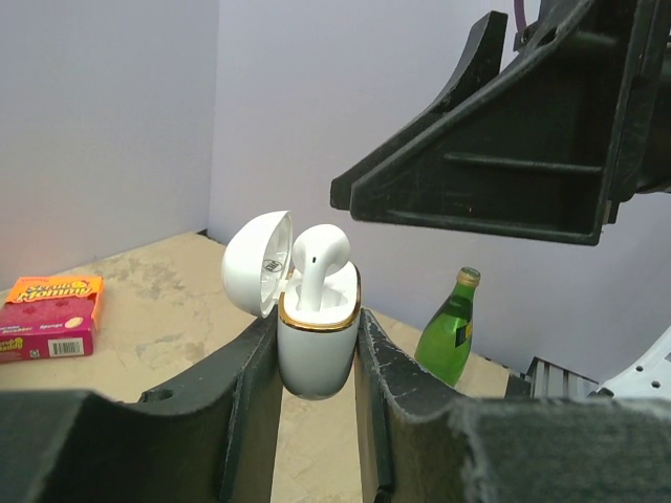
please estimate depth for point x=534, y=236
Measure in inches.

5.4in

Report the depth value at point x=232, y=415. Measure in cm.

6.8cm

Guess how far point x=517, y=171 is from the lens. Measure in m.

0.137m

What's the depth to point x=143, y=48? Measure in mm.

666mm

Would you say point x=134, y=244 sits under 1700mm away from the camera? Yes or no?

yes

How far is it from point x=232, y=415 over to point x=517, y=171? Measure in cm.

11.8cm

